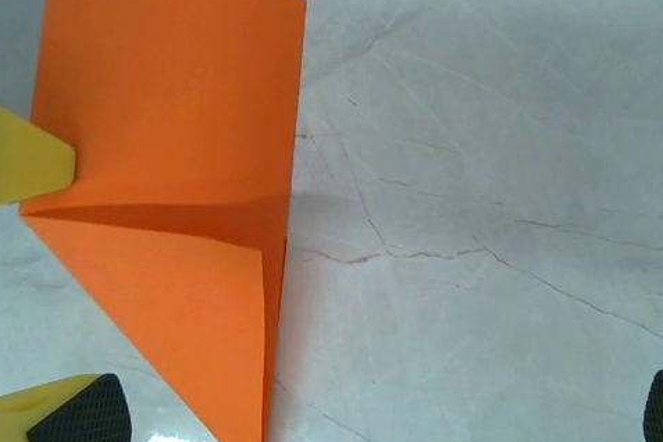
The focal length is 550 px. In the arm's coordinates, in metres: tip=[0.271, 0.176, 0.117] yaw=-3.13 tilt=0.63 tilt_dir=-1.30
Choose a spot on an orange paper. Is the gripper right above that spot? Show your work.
Orange paper: pixel (168, 74)
Where the gripper would land: (439, 334)
Gap right in the image: about -0.101 m
Gap up in the image: about 0.099 m
Image right, in the arm's axes = (cos(yaw), sin(yaw)) = (cos(-3.13), sin(-3.13)) = (-1.000, -0.012)
Image up, in the arm's axes = (-sin(yaw), cos(yaw)) = (0.012, -1.000)
Move = gap right * image right + gap up * image up = -0.101 * (-1.000, -0.012) + 0.099 * (0.012, -1.000) = (0.102, -0.098) m
Goal = tip + move = (0.271, 0.176) + (0.102, -0.098) = (0.373, 0.078) m
Distance to move = sqrt(0.102^2 + (-0.098)^2) = 0.141 m
Lined up (within 0.02 m)? 0.141 >= 0.02, so no
